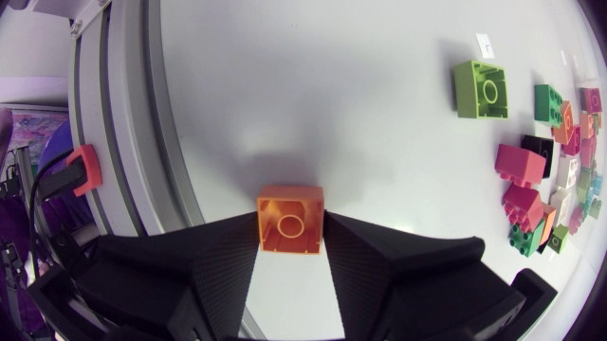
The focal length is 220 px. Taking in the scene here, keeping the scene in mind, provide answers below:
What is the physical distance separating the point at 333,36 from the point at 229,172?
0.320ft

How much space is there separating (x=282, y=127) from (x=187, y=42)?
84 mm

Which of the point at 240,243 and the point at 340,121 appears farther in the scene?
the point at 340,121

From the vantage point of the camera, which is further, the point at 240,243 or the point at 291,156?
the point at 291,156

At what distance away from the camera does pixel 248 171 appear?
12.1 centimetres

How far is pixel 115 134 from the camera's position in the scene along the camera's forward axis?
0.088 m

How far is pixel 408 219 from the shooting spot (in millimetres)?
117

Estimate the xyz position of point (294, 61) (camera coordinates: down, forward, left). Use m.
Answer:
(-0.053, 0.107, 0.000)

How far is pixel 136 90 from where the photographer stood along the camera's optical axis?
3.39 inches

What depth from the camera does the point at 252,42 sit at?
107 millimetres

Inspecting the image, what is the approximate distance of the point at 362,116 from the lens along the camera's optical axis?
10.9cm

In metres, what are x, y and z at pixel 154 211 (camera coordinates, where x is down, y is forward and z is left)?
(0.026, 0.089, 0.070)

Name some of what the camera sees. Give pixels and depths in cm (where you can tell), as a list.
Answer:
- upturned orange brick [290, 227]: 9.5 cm
- loose bricks [531, 180]
- lime green brick [479, 89]

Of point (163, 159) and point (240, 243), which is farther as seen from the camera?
point (163, 159)

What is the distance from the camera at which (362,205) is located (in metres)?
0.118

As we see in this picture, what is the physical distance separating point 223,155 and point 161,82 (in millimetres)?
63

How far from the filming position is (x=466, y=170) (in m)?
0.108

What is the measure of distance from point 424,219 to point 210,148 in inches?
5.51
